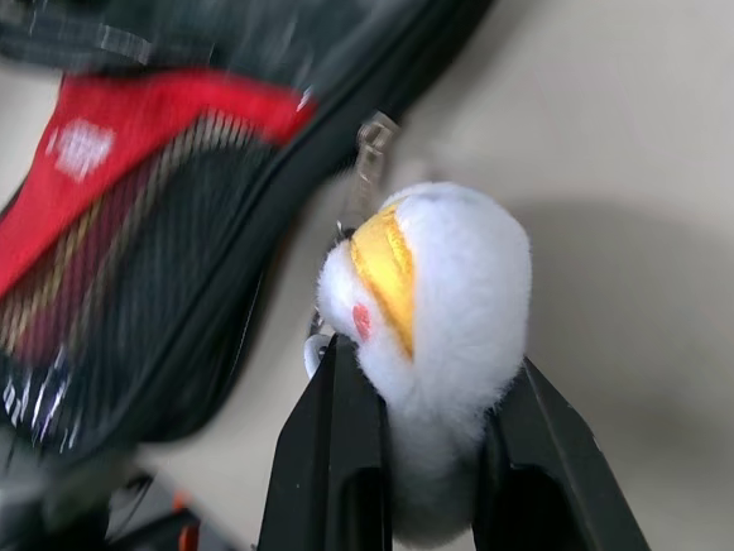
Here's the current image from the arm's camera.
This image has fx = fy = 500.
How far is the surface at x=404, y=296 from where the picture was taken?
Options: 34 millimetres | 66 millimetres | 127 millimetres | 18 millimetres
66 millimetres
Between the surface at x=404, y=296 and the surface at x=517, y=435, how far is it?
22 millimetres
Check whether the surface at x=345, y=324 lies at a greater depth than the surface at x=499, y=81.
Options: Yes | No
No
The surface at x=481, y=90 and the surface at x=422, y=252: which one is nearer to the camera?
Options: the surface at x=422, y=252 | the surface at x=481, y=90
the surface at x=422, y=252
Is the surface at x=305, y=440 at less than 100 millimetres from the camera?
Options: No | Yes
Yes
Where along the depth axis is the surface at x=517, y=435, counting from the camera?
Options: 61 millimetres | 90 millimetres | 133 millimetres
61 millimetres
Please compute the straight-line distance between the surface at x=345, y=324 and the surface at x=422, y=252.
18 millimetres
